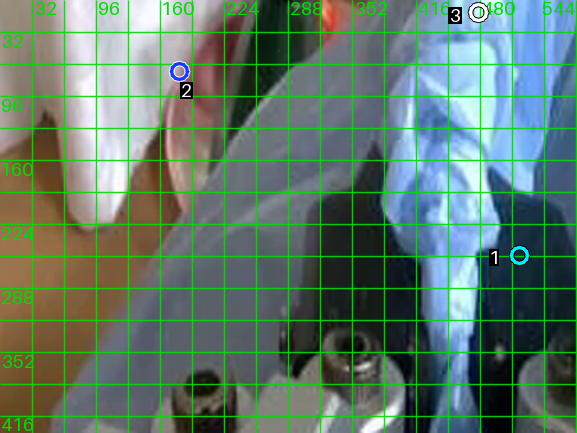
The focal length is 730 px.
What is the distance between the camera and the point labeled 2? Roughly 20.6 inches.
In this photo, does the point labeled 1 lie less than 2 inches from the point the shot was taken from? no
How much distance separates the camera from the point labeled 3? About 4.2 inches from the camera.
